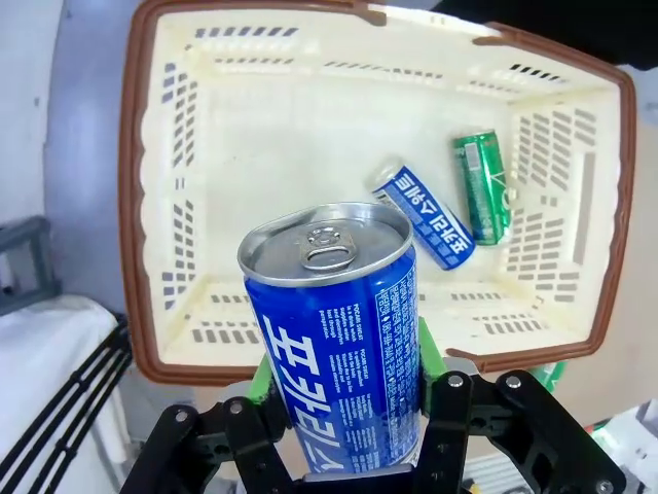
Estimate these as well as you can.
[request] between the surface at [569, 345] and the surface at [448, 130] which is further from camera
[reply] surface at [448, 130]
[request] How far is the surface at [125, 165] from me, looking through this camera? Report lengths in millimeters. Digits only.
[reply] 198
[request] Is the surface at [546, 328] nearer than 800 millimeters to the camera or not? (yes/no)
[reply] yes
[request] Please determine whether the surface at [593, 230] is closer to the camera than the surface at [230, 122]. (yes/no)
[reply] yes
